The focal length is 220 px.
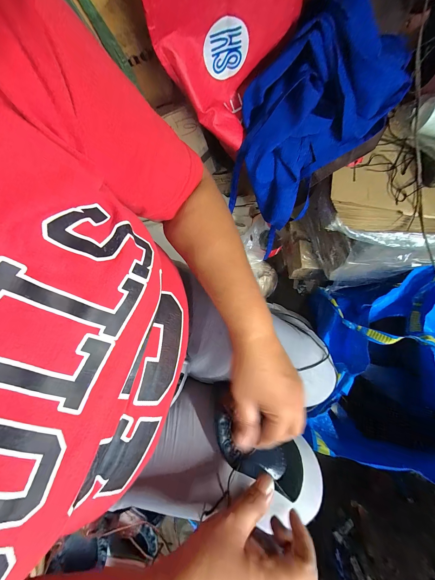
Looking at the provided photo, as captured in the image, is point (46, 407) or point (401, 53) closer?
point (46, 407)

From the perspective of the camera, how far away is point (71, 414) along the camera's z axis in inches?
5.34

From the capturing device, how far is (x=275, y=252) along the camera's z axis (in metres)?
0.681

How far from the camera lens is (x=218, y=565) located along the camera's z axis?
197 mm

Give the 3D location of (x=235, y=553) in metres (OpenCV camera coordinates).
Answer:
(0.014, 0.223, 0.203)

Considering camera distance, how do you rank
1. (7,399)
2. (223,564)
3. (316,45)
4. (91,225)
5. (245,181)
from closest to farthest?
(7,399), (91,225), (223,564), (316,45), (245,181)

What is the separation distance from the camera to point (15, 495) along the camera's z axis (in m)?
0.113

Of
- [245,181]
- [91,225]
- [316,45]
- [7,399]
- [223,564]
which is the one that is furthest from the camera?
[245,181]

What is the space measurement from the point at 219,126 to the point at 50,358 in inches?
15.04

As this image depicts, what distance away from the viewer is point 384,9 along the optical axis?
356 millimetres

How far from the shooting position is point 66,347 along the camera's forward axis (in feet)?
0.448

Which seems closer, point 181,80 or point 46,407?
point 46,407

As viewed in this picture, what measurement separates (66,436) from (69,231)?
127 mm

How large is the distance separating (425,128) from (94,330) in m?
0.584

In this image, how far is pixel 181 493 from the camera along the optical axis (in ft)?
0.926

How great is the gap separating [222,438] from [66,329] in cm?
24.1

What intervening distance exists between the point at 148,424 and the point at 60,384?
0.358ft

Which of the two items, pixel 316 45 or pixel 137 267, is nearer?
pixel 137 267

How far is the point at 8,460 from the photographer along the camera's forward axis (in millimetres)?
113

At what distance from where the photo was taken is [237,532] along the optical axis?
0.213 meters

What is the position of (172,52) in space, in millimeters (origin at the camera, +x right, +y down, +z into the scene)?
(-59, -305, 263)

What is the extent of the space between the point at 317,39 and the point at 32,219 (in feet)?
1.339

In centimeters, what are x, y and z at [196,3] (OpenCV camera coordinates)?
(-2.4, -32.2, 22.8)
